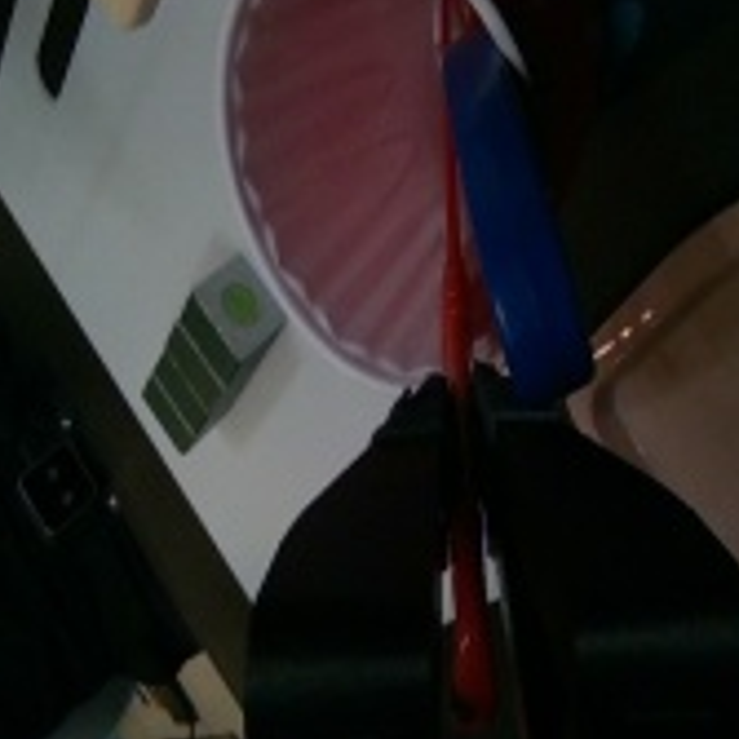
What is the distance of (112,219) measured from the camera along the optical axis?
1.465 ft

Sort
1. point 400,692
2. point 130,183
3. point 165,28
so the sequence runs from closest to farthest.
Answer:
point 400,692 → point 165,28 → point 130,183

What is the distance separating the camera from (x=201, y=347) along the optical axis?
36.8 centimetres

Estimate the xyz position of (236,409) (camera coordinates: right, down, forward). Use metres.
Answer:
(-0.081, 0.018, 0.437)

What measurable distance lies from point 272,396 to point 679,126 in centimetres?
25.6

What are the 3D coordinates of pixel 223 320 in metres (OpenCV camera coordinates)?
(-0.074, -0.019, 0.362)

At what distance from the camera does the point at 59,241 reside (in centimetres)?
49.2

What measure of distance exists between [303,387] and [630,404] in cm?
18.5

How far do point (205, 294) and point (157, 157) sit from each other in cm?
8.3

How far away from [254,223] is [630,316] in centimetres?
14.8

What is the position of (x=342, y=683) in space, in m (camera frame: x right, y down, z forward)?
(-0.002, 0.022, 0.066)

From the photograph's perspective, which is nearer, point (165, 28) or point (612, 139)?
point (612, 139)

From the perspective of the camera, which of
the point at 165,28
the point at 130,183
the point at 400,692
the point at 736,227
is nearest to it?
the point at 400,692

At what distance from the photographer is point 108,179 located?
1.427ft

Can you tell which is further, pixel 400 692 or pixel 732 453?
pixel 732 453

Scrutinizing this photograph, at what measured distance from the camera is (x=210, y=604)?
54.2cm

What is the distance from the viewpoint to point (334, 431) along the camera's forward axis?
392mm

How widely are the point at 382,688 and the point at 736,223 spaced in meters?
0.215

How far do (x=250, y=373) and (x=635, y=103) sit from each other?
0.241 m

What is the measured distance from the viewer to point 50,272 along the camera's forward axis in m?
0.514

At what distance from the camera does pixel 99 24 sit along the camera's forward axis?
15.38 inches

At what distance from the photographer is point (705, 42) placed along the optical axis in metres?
0.219

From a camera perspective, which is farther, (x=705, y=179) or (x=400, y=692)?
(x=705, y=179)
